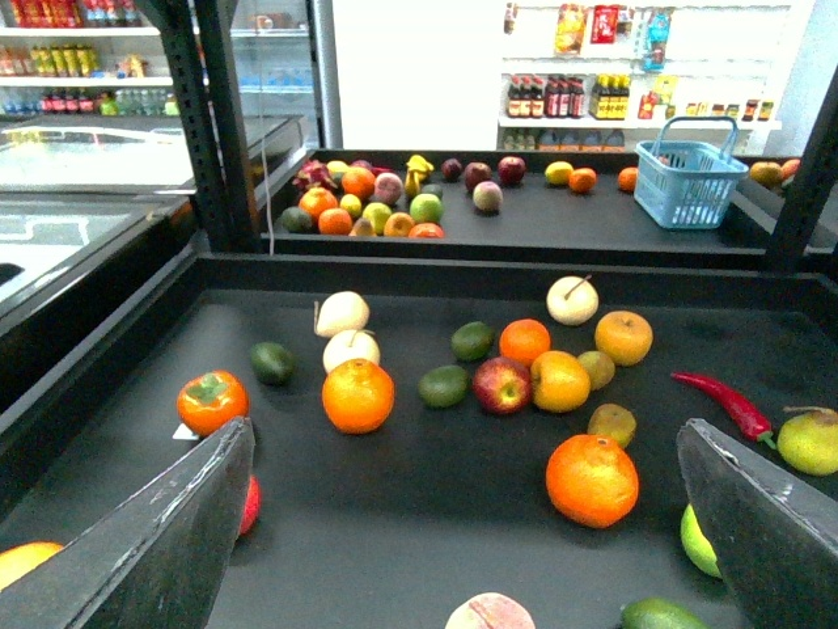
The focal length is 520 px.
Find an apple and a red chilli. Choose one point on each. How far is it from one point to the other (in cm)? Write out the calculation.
Apple: pixel (502, 384), depth ≈ 71.1 cm
Red chilli: pixel (726, 402), depth ≈ 73.3 cm
Offset across the image ≈ 32.3 cm
Depth offset = 73.3 - 71.1 = 2.2 cm
Total distance = √(offset across the image² + depth offset²) = √(32.3² + 2.2²) = 32.4 cm
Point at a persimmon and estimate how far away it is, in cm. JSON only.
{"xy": [211, 400], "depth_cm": 67.8}
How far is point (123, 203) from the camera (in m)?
1.057
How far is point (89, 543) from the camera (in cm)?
7.0
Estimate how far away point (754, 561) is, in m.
0.081
